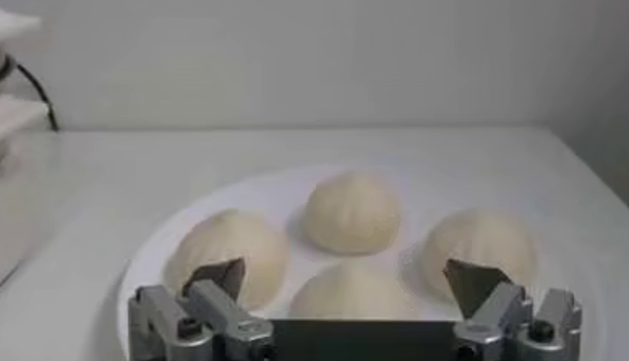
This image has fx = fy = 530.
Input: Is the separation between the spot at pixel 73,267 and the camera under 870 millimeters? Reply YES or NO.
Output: YES.
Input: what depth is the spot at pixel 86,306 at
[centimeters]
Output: 38.5 centimeters.
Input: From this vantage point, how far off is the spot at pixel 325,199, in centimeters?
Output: 41.0 centimeters.
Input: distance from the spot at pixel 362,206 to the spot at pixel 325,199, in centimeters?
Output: 3.0 centimeters.
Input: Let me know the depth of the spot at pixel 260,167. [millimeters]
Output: 579 millimeters.
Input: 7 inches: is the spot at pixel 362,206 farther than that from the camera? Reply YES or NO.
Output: YES.
